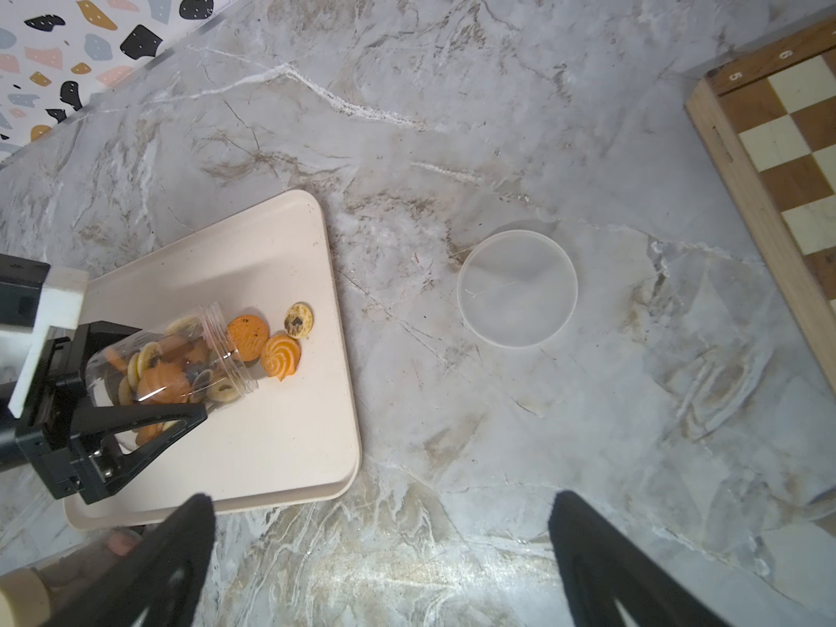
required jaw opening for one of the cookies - 3.5 cm
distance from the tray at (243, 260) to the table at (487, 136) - 26.1 cm
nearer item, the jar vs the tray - the jar
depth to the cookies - 32.0 cm
